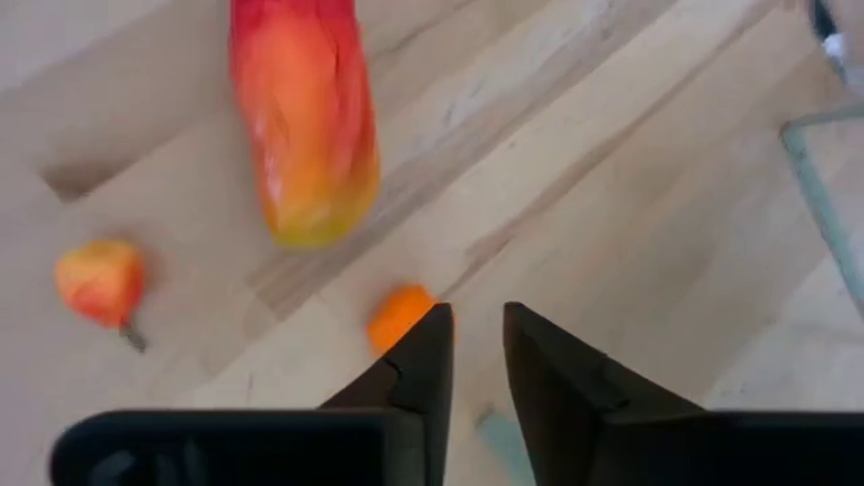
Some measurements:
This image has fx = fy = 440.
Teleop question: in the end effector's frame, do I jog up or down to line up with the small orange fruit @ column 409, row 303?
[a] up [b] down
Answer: [b]
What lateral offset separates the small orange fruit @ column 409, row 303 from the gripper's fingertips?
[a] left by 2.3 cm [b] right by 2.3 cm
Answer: [a]
